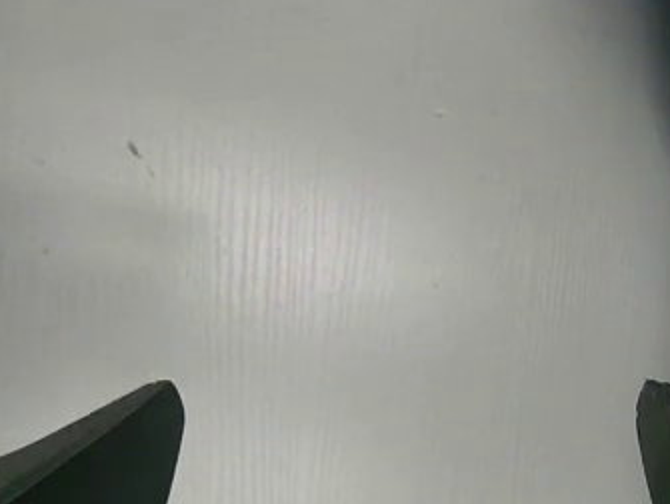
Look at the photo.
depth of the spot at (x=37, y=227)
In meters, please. 0.301 meters
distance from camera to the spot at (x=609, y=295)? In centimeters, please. 39.5 centimeters
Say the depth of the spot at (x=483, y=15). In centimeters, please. 35.3 centimeters
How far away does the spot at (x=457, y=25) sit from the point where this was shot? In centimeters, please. 35.0 centimeters
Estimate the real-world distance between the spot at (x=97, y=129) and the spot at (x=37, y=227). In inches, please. 1.7 inches
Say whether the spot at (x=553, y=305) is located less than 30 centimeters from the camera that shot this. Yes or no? no
